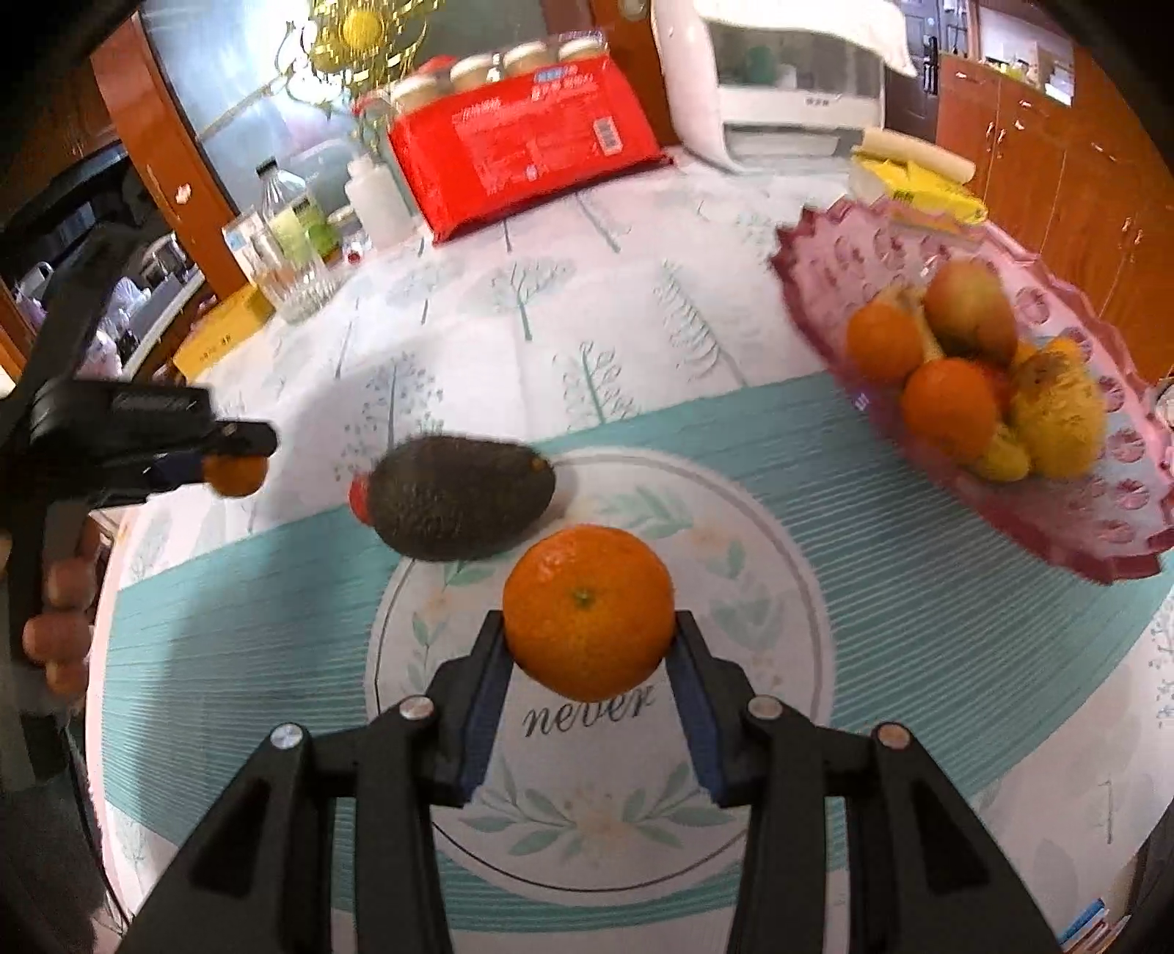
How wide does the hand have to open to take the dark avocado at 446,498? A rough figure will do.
5cm
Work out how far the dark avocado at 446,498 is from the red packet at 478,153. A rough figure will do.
The distance is about 40cm.
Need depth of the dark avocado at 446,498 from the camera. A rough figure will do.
About 17cm from the camera.
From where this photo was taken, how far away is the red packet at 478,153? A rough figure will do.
Depth: 35cm.
